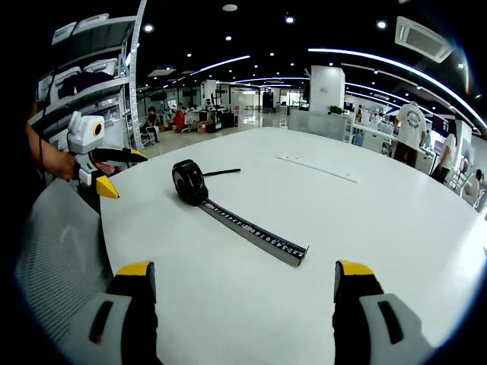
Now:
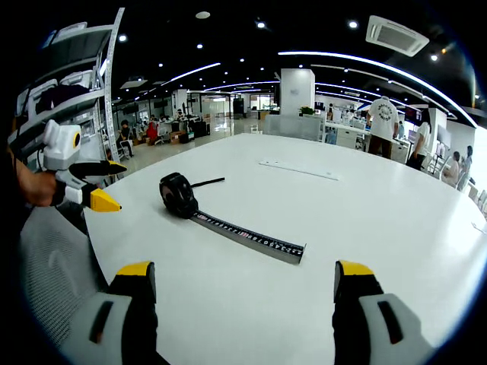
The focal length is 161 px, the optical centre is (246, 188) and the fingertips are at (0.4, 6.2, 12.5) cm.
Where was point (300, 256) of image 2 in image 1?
[300, 258]
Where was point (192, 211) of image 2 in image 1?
[202, 198]
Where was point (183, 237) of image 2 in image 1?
[190, 225]
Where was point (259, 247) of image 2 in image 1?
[260, 243]
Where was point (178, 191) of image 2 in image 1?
[188, 177]
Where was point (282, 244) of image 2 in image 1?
[285, 243]
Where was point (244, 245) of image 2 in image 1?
[246, 240]
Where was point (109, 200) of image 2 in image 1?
[110, 188]
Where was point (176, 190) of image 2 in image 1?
[187, 177]
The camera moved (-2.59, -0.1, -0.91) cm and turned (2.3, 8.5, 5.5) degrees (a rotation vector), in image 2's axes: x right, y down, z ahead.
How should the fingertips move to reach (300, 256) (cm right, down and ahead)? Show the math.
Same point in image 1: (300, 258)
Lens distortion: large, but it has little effect on this depth
Without the rotation = (300, 258) rotated by (-2.3, -8.5, -5.5) degrees = (282, 259)
Shift in x = 282 - 300 = -18 px
Pixels from centre = 282 - 246 = 36 px
Depth = (focal length × move right - pixels from centre × move ahead) / shift = (161 × (-2.59) - 36 × (-0.91)) / (-18) = (-416.99 - (-32.76)) / (-18) = -384.23 / (-18) = 21.3 cm
Right of the camera ≈ 8.0 cm
Down from the camera ≈ 10.1 cm
From the fingertips = (right, down, depth) - fingertips = (8.0, 10.1, 21.3) - (0.4, 6.2, 12.5) = (7.6, 3.9, 8.8) cm
Between the fingers? no
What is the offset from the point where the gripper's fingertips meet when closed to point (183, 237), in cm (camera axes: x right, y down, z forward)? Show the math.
Same point in image 1: (190, 225)
Lens distortion: too large to triangulate
Depth by eye ≈ 27.0 cm
Right of the camera ≈ -11.5 cm
Down from the camera ≈ 9.1 cm
From the fingertips = (right, down, depth) - fingertips = (-11.5, 9.1, 27.0) - (0.4, 6.2, 12.5) = (-11.9, 2.9, 14.5) cm
Between the fingers? no
